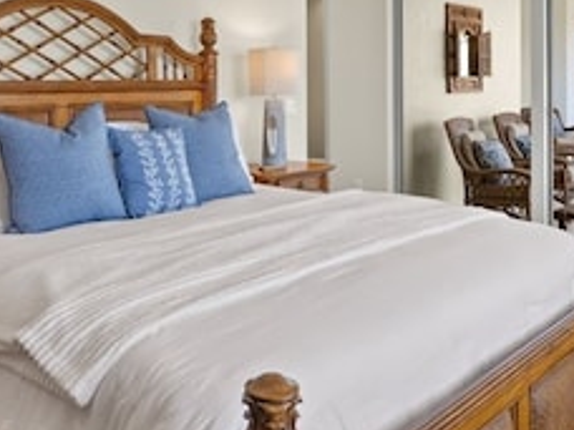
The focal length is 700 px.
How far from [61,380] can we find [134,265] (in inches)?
20.1

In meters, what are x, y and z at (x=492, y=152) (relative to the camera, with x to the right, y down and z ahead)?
(1.51, -0.51, 5.42)

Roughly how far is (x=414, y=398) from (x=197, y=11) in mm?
3081

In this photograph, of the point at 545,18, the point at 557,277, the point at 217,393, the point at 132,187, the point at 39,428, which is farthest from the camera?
the point at 545,18

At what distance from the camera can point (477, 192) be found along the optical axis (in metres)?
5.52

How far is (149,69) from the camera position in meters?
3.78

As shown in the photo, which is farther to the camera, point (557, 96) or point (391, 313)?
point (557, 96)

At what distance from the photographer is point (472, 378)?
5.88 ft

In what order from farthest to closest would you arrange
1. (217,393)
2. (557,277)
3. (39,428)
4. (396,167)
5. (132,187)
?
(396,167)
(132,187)
(557,277)
(39,428)
(217,393)

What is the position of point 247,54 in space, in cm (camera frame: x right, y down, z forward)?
(-26, -106, 447)

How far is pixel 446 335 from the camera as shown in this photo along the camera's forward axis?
176cm

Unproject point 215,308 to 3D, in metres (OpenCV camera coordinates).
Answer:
(-0.18, 0.21, 1.69)

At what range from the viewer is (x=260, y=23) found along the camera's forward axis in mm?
4579

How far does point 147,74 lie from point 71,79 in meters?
0.52

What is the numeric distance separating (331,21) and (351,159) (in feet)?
3.88

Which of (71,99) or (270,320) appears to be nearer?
(270,320)

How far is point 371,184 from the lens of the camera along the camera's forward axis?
231 inches

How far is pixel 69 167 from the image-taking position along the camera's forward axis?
2.60 metres

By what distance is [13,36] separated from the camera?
3.12 metres

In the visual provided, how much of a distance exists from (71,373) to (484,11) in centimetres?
540

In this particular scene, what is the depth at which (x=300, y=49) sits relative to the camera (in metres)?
4.98

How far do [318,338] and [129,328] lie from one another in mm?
402

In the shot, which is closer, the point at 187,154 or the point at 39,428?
the point at 39,428
